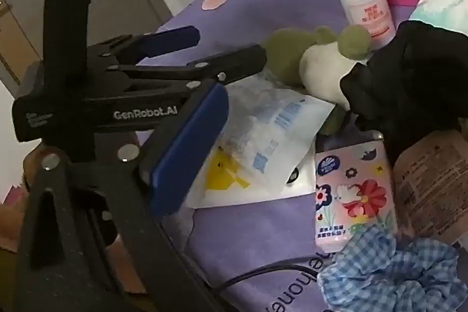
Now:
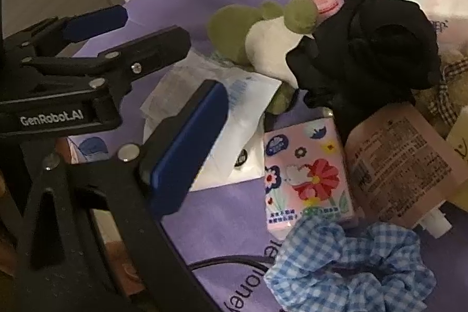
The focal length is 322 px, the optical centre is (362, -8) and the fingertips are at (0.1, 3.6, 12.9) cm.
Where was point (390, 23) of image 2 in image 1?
[439, 55]
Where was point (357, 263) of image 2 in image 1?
[400, 274]
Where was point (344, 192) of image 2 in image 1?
[390, 211]
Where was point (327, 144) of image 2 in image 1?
[376, 166]
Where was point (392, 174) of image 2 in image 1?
[435, 195]
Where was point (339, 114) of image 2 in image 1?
[389, 137]
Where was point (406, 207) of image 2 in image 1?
[446, 226]
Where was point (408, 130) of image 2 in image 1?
[453, 156]
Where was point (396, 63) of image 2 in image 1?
[444, 92]
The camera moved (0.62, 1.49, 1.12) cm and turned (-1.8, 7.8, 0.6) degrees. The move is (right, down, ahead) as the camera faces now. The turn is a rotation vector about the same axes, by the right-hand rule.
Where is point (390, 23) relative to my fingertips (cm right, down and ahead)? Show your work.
Match in image 1: (439, 55)
Lens distortion: too large to triangulate
Estimated depth: about 18.4 cm
Right of the camera = (x - centre x) * depth / focal length = (390 - 362) * 18.4 / 322 = 1.6 cm
Down from the camera = (y - centre y) * depth / focal length = (23 - (-8)) * 18.4 / 322 = 1.8 cm
Offset = (right, down, depth) - fingertips = (1.6, 1.8, 18.4) - (0.1, 3.6, 12.9) = (1.5, -1.8, 5.5) cm
Would the fingertips close on that exact spot? no
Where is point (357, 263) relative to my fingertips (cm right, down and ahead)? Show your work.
Match in image 1: (400, 274)
Lens distortion: too large to triangulate
Estimated depth: about 10.8 cm
Right of the camera: about -0.2 cm
Down from the camera: about 12.4 cm
Offset = (right, down, depth) - fingertips = (-0.2, 12.4, 10.8) - (0.1, 3.6, 12.9) = (-0.3, 8.8, -2.1) cm
Would the fingertips close on that exact spot? no
